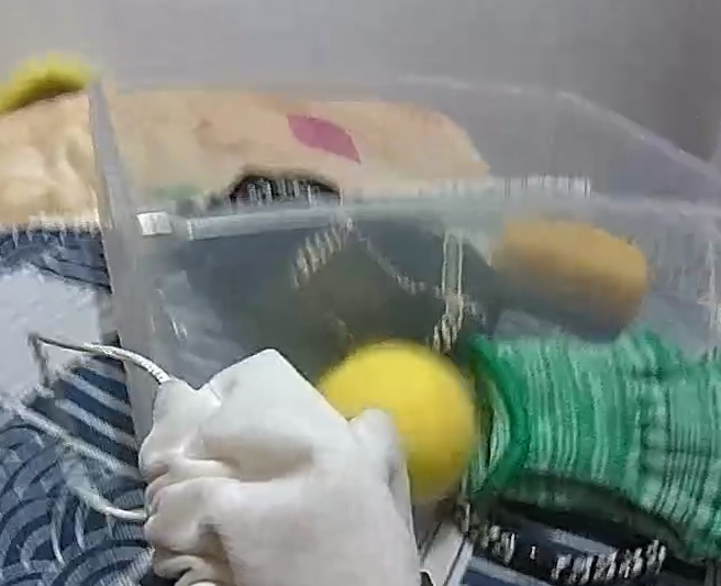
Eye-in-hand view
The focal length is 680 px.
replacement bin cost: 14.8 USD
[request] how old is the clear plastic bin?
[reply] Can't tell the bin's age from a photo.
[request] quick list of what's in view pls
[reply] clear bin, yellow round object, white bundle, green knit item, orange-brown object, blue patterned cloth, beige item with pink patch
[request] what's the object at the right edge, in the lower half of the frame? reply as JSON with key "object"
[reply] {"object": "green and white knit item"}
[request] Kindly provide the distance between the point near (623, 440) and the point at (487, 508).
[reply] 4.4 cm
[request] Please report the distance between the lens and the point near (304, 572).
[reply] 9.0 cm
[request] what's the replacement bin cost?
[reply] 14.8 USD
